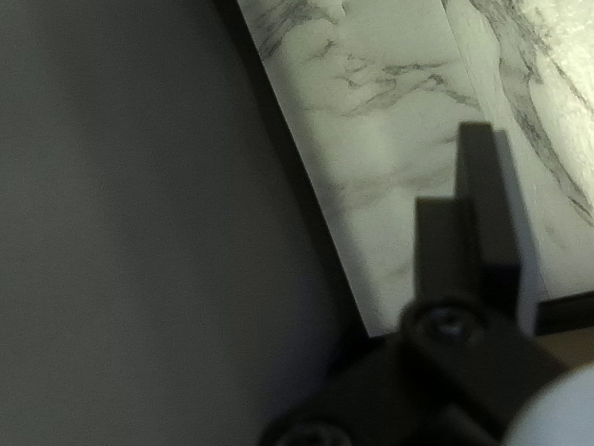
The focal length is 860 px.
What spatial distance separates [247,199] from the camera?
2.177 ft

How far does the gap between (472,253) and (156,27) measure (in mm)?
550

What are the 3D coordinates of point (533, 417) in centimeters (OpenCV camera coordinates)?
(2.1, 1.7, 7.6)

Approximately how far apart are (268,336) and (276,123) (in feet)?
0.558

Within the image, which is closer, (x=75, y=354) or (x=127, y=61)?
(x=75, y=354)

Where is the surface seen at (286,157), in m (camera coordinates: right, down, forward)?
(-0.008, -0.053, 0.702)

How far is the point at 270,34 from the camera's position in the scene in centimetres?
67.1

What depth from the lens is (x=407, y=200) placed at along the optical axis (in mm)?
667

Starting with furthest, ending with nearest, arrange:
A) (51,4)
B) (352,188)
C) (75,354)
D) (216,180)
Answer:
(352,188) → (216,180) → (51,4) → (75,354)

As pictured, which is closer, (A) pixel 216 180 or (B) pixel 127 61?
(B) pixel 127 61

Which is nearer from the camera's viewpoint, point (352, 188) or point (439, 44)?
point (439, 44)

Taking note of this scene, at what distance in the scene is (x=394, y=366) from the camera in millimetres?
103

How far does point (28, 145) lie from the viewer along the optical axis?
0.517m

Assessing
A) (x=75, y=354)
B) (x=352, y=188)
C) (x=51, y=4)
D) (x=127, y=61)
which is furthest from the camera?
(x=352, y=188)

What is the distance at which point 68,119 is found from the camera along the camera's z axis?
0.543m

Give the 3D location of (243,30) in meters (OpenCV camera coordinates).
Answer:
(-0.042, -0.152, 0.682)

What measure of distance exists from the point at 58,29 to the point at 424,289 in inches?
19.40

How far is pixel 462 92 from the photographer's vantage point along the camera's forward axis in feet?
2.024

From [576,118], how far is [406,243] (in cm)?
16.9

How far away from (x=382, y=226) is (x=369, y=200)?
0.076ft

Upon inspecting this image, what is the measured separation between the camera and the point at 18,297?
0.490 m

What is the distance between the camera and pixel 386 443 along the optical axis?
0.095m

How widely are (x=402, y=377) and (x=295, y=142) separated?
23.57 inches
